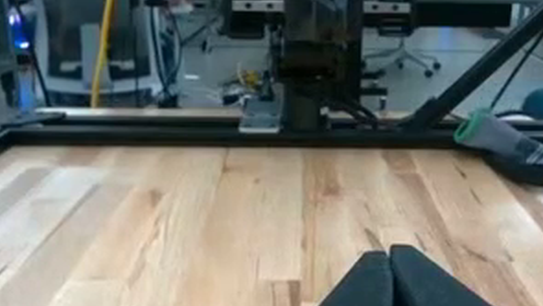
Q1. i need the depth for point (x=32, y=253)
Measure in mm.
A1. 495 millimeters

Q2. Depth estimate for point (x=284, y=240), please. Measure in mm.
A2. 507 millimeters

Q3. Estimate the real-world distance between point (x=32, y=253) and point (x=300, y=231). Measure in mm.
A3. 218 millimeters

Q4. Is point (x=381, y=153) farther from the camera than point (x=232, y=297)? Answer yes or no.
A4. yes

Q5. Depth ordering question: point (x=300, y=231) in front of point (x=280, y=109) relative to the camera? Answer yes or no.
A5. yes

